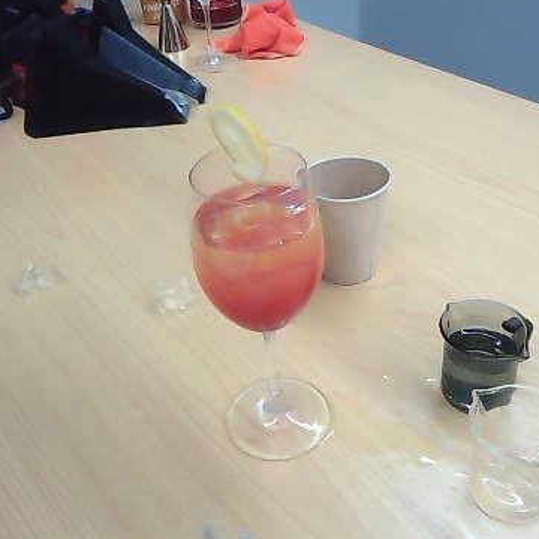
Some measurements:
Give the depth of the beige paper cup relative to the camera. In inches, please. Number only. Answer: 23.7
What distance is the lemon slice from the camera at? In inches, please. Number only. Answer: 15.0
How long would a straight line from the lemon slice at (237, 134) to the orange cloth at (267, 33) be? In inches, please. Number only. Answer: 28.5
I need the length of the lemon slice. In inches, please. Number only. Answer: 1.7
